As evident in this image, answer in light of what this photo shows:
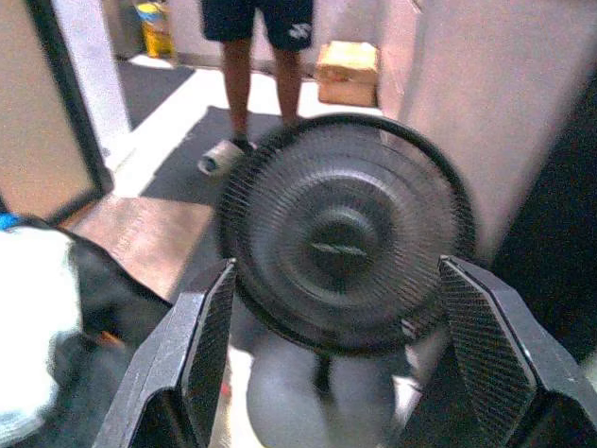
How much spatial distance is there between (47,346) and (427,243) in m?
0.405

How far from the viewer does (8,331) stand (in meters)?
0.300

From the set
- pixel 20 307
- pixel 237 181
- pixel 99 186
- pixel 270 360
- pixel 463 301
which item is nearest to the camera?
pixel 463 301

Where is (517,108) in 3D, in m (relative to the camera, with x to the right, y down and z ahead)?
(0.271, -0.143, 0.465)

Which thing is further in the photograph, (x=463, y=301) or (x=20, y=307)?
(x=20, y=307)

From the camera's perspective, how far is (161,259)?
3.326ft

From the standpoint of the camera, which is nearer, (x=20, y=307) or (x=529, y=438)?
(x=529, y=438)

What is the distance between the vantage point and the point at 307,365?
32.99 inches

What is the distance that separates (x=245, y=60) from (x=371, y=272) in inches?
36.32

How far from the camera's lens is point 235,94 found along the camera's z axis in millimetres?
1229

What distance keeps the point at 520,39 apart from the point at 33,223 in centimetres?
60.6

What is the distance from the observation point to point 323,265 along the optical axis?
1.616ft

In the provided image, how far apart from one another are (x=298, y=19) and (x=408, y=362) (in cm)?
93.6

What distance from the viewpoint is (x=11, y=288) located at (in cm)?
32.0

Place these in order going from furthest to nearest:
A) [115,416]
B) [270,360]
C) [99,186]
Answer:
[99,186] → [270,360] → [115,416]

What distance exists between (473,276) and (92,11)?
1248mm

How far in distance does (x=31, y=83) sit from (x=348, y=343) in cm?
93.7

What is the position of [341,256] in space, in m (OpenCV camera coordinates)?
(0.055, 0.041, 0.482)

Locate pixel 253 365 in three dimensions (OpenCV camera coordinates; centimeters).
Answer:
(-9.8, 31.0, 83.5)

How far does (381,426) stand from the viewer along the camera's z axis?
29.95 inches

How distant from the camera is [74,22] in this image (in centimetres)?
96.3

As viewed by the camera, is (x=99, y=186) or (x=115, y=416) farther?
(x=99, y=186)

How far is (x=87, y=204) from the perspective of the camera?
44.57 inches
